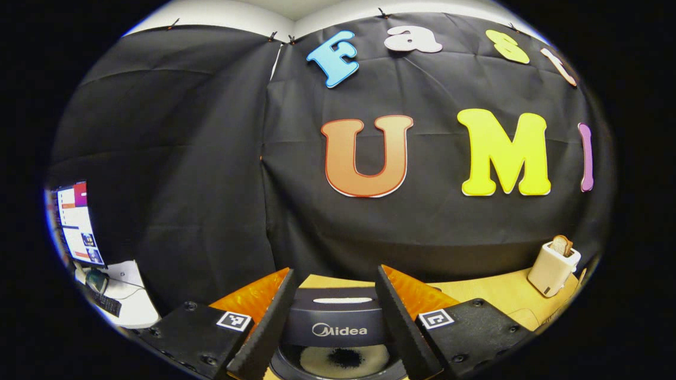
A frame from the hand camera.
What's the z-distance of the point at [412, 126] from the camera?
roughly 53.2 cm
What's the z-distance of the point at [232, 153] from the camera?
roughly 64.5 cm
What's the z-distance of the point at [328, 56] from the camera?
roughly 63.2 cm
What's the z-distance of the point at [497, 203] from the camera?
roughly 41.1 cm
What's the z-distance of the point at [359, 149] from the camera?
roughly 61.5 cm
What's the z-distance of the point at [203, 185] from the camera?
roughly 56.7 cm
